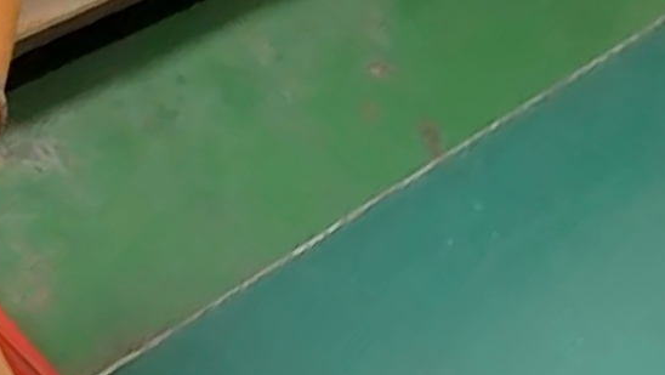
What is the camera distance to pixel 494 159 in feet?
1.09

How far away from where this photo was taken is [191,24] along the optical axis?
4.033 ft

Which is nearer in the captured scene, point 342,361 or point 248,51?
point 342,361

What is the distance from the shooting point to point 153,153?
1.14 metres

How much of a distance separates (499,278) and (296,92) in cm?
91.4

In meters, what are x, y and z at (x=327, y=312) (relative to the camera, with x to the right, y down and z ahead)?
(-0.003, 0.040, 0.290)

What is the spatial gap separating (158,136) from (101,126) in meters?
0.08

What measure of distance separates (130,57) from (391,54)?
1.227 feet

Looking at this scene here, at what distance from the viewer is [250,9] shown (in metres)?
1.25

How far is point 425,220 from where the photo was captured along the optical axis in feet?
1.04

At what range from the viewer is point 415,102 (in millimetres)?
1194

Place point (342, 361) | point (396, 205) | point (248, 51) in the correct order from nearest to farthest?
point (342, 361), point (396, 205), point (248, 51)

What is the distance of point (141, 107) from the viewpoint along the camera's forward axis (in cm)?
115.7

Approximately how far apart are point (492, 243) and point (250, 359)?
9.7 centimetres

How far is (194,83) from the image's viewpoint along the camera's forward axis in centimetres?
118.6

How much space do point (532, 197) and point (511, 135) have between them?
0.03 m

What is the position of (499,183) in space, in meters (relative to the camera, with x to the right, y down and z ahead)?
(0.060, -0.002, 0.328)

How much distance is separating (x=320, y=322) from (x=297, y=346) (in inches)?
0.45

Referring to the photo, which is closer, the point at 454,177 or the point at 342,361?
the point at 342,361

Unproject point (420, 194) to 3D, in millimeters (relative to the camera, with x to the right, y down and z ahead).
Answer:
(31, 2, 323)

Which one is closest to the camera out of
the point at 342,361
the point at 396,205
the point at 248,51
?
the point at 342,361

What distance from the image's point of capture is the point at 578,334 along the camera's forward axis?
307mm
